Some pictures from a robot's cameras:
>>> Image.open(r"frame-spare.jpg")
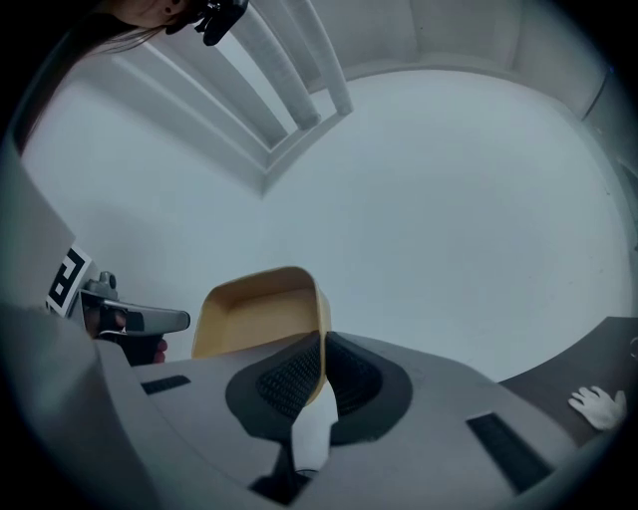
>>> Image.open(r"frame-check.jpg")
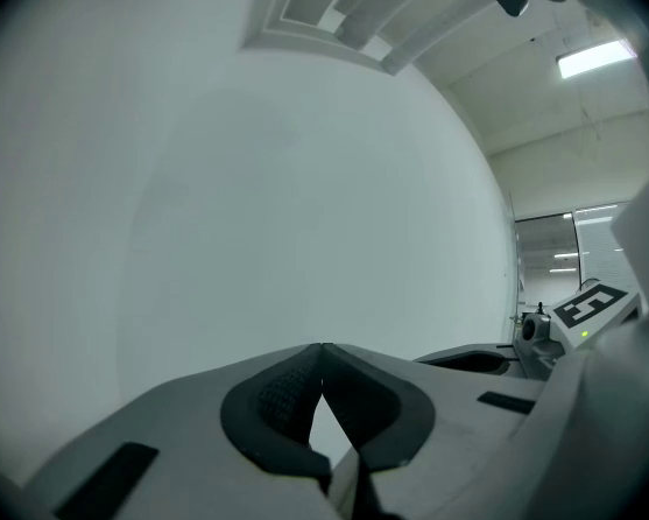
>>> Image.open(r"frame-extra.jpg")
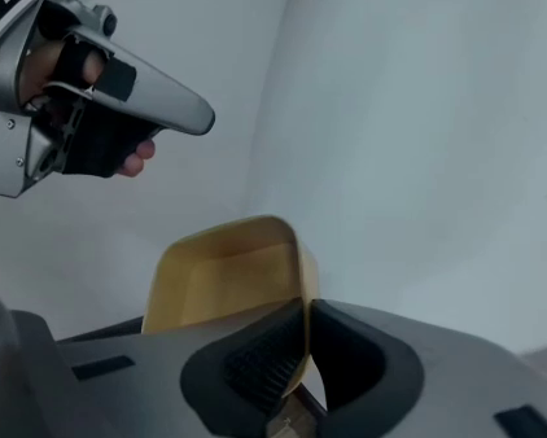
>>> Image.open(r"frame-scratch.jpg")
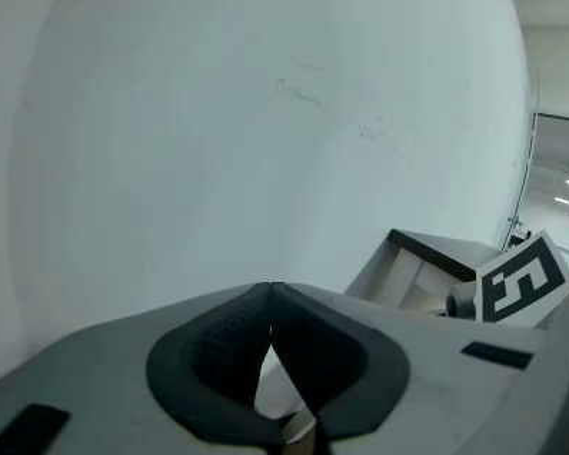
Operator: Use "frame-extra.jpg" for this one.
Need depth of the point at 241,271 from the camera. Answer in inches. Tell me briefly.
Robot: The depth is 6.5 inches.
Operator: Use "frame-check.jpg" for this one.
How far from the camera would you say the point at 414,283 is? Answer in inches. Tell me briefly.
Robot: Looks like 19.2 inches.
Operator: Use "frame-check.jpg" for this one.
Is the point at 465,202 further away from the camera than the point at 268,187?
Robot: yes
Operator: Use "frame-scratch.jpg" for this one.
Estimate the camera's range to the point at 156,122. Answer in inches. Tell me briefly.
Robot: Roughly 6.5 inches.
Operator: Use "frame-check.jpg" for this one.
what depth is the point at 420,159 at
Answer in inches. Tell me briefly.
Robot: About 22.7 inches.
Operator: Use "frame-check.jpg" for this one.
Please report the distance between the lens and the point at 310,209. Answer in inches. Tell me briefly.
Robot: The depth is 13.6 inches.
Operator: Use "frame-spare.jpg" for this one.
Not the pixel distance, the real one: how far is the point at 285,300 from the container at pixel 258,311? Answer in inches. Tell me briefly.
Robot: The distance is about 1.5 inches.
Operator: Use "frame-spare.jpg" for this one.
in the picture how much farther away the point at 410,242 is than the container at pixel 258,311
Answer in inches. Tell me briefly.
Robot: The gap is 10.9 inches.
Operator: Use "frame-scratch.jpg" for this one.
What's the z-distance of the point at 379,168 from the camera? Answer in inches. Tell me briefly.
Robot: 13.2 inches or so.
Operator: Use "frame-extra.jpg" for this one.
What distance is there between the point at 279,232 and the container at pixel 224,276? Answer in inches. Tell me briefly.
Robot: Roughly 2.6 inches.
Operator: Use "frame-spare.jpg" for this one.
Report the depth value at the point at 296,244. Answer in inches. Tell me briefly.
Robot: Roughly 23.7 inches from the viewpoint.
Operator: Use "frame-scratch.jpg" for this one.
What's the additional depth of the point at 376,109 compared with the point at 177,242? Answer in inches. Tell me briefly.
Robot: Just about 2.2 inches.
